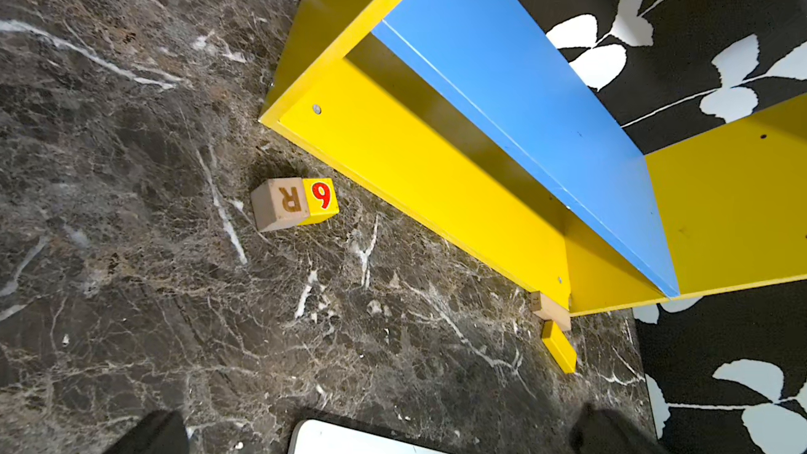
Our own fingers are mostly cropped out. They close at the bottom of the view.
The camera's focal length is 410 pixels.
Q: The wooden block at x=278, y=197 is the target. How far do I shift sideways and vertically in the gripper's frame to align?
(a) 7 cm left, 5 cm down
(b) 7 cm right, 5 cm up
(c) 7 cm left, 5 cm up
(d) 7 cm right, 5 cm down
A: (a)
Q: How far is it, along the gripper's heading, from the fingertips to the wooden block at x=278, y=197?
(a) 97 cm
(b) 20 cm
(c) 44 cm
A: (b)
